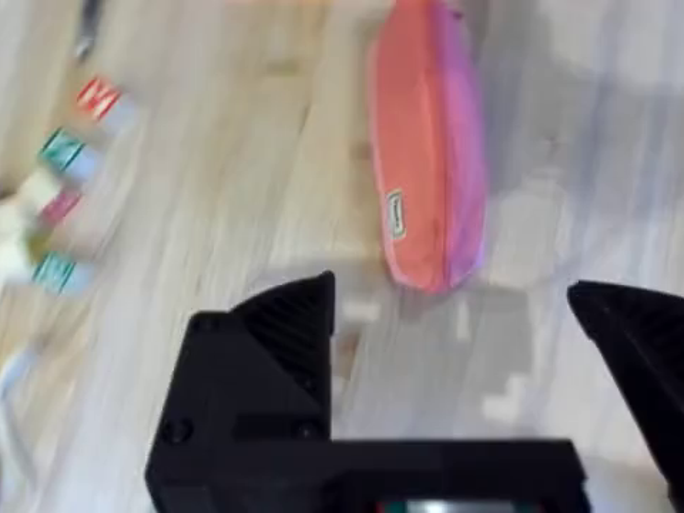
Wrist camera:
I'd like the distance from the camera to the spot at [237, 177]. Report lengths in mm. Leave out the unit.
458
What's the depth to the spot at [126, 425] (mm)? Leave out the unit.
437
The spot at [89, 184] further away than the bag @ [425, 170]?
yes
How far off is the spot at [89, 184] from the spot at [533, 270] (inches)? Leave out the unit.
15.6
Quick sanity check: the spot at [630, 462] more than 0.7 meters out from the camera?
no
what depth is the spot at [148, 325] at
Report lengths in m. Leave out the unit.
0.446
